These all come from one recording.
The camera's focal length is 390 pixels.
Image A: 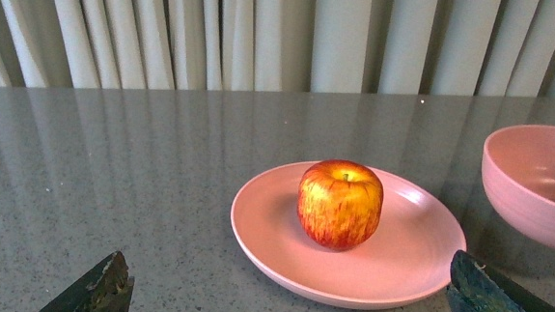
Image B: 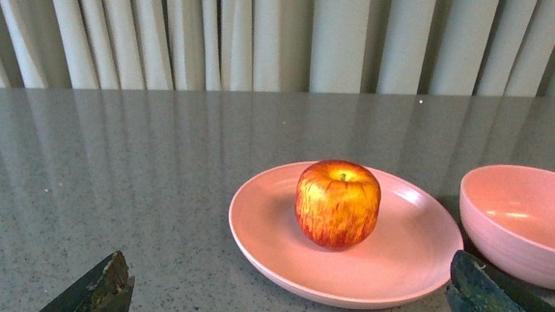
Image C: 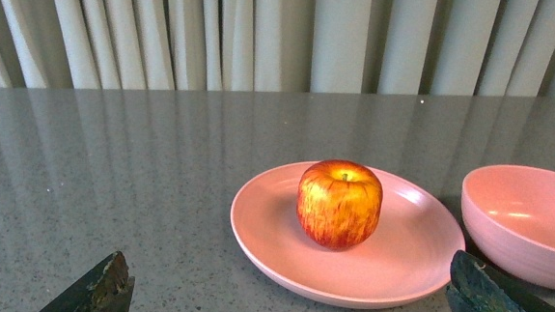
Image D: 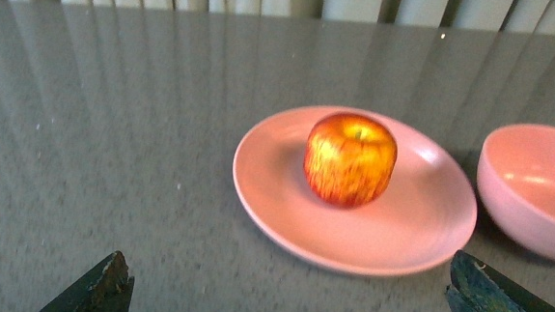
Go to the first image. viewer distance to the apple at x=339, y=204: 29.2 centimeters
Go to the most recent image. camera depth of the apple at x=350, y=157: 27.2 centimeters
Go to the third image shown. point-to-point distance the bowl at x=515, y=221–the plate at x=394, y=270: 14.9 centimeters
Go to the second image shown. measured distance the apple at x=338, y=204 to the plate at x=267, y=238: 7.4 centimeters
